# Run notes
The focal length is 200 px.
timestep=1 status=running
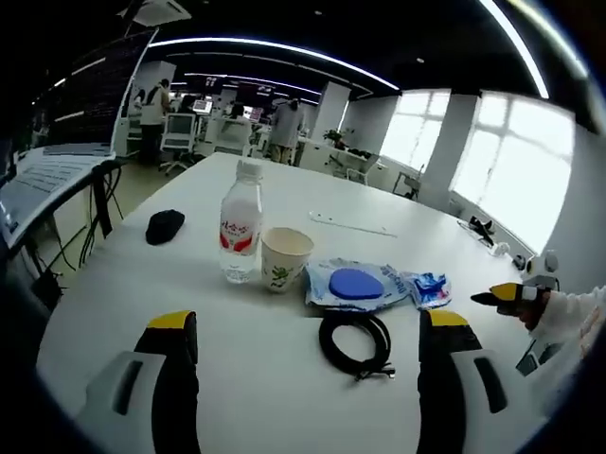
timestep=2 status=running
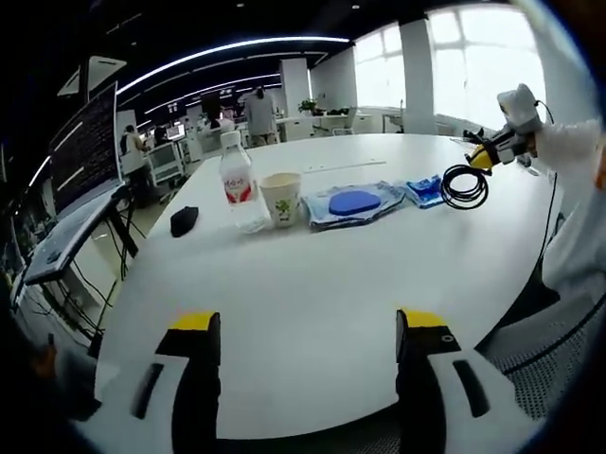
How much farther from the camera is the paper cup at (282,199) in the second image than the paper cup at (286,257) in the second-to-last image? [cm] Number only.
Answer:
6.8
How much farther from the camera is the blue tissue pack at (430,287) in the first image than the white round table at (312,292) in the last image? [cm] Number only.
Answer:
13.7
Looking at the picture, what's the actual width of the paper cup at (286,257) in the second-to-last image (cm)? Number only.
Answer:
6.0
